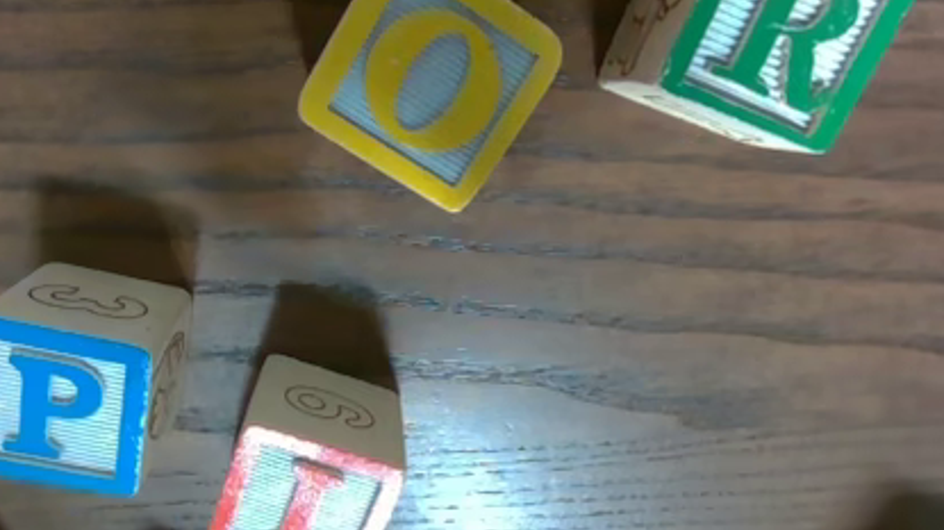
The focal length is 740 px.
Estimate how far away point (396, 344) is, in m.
0.154
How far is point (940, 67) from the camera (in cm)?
13.6
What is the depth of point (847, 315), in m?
0.155
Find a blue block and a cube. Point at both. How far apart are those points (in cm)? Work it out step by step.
Blue block: pixel (58, 394), depth ~ 12.4 cm
Cube: pixel (437, 67), depth ~ 10.6 cm
Offset in the image plane ~ 7.9 cm
Depth offset = 12.4 - 10.6 = 1.8 cm
Total distance = sqrt(offset in the image plane**2 + depth offset**2) = sqrt(7.9**2 + 1.8**2) = 8.1 cm
